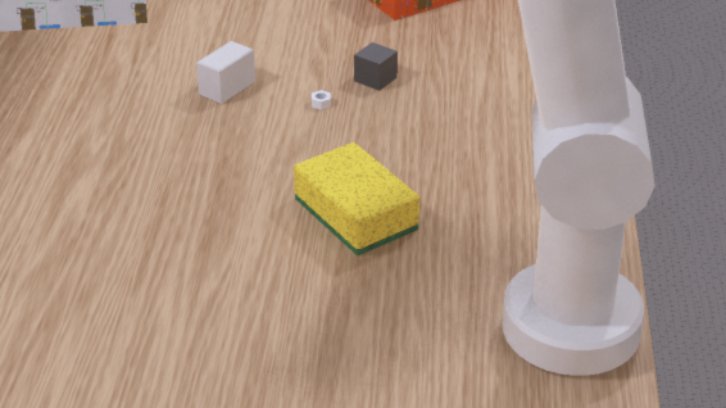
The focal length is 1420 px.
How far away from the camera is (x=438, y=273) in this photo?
1243mm

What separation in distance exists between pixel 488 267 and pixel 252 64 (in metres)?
0.38

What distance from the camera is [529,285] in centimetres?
117.6

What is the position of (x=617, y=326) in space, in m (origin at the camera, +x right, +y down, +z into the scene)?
(0.203, 0.098, 1.135)

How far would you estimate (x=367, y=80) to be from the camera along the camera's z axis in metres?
1.49

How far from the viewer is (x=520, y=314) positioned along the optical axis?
3.760 feet

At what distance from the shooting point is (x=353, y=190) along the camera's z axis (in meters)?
1.28

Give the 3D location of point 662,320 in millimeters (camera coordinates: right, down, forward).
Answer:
(539, 209, 2555)

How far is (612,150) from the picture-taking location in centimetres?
101.6

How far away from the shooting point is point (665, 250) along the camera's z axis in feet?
8.91

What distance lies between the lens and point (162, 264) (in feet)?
4.11

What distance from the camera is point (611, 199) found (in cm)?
104.2

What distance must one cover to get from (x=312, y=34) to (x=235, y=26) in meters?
0.09

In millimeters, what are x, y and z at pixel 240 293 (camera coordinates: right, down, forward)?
(-105, 76, 1223)
